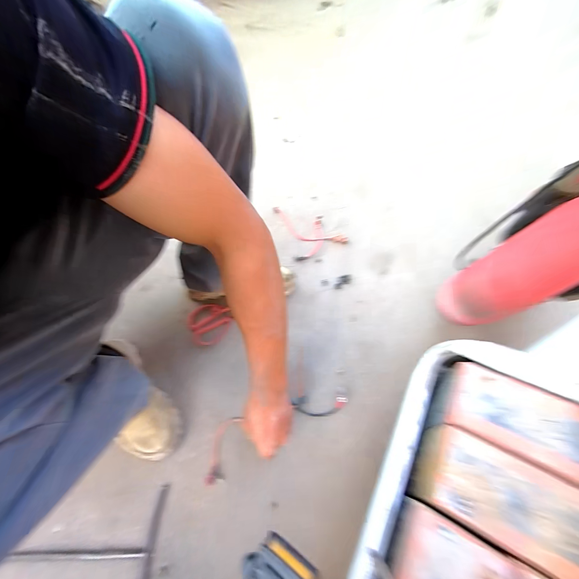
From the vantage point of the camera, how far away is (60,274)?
30.0 centimetres

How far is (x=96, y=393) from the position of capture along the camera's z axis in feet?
1.12

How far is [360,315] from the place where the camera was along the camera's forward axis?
24.60 inches

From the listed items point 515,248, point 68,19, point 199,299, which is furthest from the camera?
point 199,299

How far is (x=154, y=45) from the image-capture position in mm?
201

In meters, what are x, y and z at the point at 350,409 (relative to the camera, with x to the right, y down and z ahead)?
(0.125, 0.246, 0.521)

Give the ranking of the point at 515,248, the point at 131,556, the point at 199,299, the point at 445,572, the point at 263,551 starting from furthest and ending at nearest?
the point at 199,299, the point at 131,556, the point at 515,248, the point at 263,551, the point at 445,572

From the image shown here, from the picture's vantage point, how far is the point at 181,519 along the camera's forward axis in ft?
1.47

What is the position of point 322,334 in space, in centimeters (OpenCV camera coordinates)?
(8.0, 10.8, 60.9)

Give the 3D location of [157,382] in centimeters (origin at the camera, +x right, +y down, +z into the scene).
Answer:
(-28.7, 20.1, 55.2)

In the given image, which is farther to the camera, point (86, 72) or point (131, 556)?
point (131, 556)

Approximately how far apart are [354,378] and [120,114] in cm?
55.4

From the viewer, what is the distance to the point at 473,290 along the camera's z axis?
42.6 cm

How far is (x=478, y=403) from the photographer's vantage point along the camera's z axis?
277 mm

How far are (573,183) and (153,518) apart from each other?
2.684 ft

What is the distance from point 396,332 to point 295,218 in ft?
1.43

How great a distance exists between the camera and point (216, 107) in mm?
238

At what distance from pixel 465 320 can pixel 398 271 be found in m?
0.24

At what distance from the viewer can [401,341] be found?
1.906 ft

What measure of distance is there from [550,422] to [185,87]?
1.536ft

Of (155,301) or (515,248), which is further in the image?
(155,301)

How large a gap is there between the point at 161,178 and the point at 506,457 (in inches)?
16.02

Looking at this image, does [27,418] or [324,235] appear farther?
[324,235]
